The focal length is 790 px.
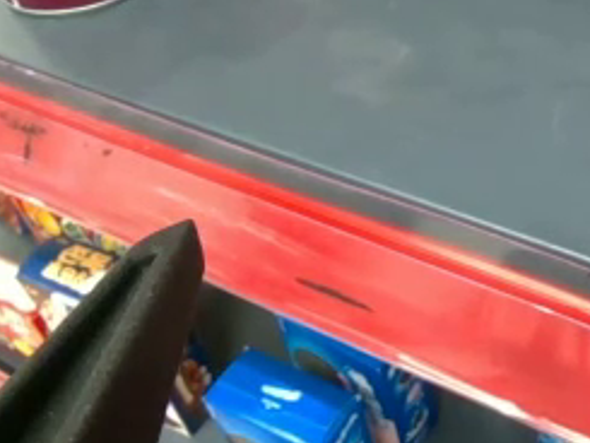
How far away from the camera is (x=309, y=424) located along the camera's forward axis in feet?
1.576

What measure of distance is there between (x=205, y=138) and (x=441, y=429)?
0.416 meters

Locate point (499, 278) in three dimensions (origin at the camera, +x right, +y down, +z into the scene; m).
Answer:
(0.053, 0.015, 0.198)

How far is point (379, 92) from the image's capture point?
10.11 inches

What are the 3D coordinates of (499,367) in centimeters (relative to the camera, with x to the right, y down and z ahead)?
(5.6, 4.0, 20.9)

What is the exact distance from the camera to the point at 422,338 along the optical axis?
8.80 inches

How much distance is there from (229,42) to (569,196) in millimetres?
143

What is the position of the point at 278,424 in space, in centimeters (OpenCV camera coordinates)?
(-0.9, 12.5, 48.6)

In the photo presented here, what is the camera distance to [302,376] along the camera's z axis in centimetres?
50.6

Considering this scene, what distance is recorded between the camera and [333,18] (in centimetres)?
29.3

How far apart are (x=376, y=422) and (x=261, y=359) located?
9.1 centimetres

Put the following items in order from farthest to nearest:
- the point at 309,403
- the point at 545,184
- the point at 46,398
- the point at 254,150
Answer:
1. the point at 309,403
2. the point at 254,150
3. the point at 545,184
4. the point at 46,398

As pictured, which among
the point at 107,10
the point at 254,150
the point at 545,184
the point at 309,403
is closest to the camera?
the point at 545,184

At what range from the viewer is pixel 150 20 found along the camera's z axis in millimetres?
318

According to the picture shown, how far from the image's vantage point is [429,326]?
22.0cm

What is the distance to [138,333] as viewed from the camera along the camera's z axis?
0.101m

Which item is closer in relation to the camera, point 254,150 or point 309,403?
point 254,150

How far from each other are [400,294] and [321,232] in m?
0.030

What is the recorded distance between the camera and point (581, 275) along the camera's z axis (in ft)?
0.619

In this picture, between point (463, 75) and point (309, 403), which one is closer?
point (463, 75)

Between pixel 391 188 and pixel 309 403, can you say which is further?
pixel 309 403

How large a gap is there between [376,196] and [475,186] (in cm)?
2.8

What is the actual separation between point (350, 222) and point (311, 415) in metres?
0.286
